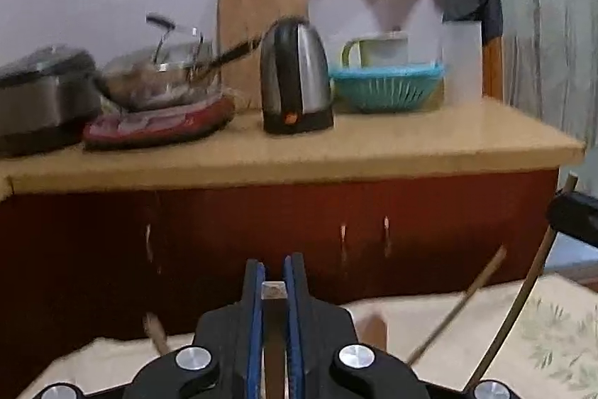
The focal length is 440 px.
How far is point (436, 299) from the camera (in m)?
0.624
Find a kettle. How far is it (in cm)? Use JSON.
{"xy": [292, 57], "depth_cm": 82.2}
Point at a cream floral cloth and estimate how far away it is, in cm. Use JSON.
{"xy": [572, 359], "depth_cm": 41.5}
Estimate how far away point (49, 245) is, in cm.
84.9
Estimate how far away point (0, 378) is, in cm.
67.8
